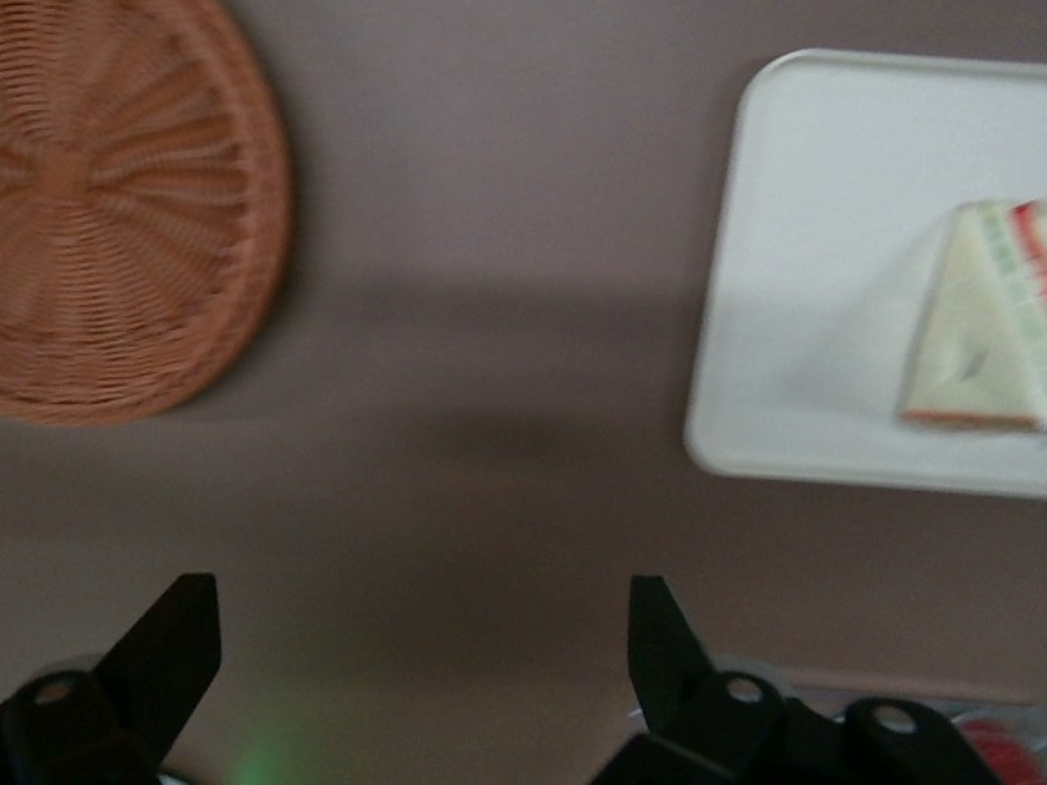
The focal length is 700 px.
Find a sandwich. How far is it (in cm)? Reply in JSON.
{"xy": [986, 343], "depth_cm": 44.6}
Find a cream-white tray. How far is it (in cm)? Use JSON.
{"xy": [838, 280], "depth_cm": 44.0}
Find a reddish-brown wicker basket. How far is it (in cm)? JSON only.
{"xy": [64, 156], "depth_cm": 42.0}
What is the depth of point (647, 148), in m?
0.42
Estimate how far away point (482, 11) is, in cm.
39.9
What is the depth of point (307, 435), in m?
0.48
